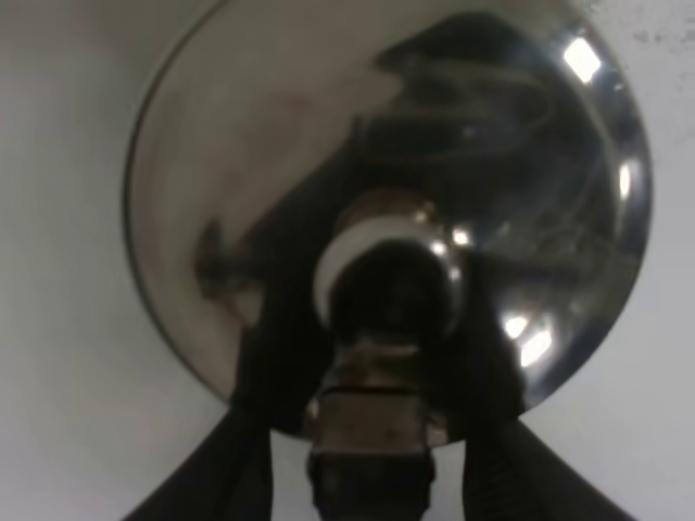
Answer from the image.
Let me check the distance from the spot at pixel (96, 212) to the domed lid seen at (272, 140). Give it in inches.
3.3in
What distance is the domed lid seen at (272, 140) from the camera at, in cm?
10.4cm
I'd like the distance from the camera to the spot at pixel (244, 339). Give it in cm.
10.7cm
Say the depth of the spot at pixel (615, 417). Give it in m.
0.188m
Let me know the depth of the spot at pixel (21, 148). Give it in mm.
167mm
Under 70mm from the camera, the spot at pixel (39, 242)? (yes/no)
no
